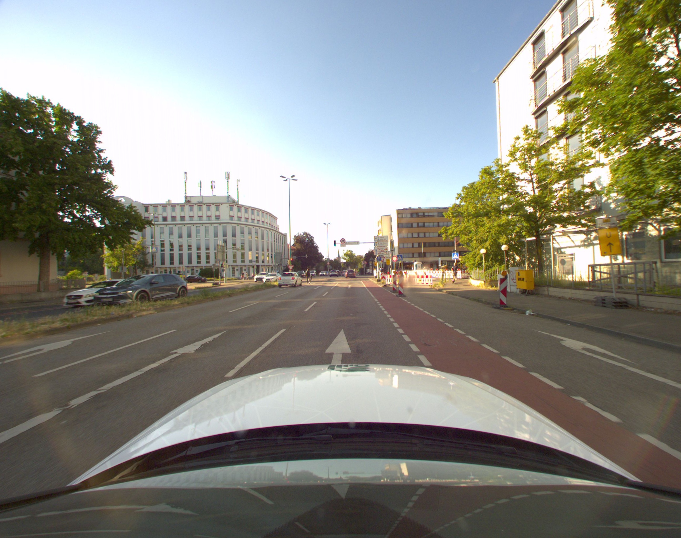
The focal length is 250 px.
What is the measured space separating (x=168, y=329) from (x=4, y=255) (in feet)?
82.3

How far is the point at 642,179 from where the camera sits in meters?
7.38

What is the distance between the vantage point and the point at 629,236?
14.1 meters

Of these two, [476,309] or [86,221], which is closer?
[476,309]

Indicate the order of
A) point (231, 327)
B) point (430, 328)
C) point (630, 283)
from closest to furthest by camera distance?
point (430, 328), point (231, 327), point (630, 283)

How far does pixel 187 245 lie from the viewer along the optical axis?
2992 inches

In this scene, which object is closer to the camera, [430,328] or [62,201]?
[430,328]

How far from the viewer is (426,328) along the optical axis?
6589 millimetres

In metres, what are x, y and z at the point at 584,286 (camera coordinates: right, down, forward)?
(10.78, 0.86, 11.47)

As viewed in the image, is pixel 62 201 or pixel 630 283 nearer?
pixel 630 283

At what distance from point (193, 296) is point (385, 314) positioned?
10.9 meters

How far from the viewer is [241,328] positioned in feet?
22.7

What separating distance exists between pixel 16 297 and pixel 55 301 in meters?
1.81

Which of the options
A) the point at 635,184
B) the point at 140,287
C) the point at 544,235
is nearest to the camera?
the point at 635,184

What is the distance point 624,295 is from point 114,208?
33212 millimetres

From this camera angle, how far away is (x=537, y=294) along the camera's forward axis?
12.3m

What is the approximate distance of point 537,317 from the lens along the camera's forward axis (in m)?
8.02

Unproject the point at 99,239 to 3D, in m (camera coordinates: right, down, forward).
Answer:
(-20.95, -2.36, 21.70)

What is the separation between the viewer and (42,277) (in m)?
22.1

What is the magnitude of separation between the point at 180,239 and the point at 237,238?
14.9m

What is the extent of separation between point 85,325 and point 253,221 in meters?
76.0

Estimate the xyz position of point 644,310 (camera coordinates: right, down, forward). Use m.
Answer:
(8.84, 1.27, 7.53)

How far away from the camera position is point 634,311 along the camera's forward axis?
7557 millimetres
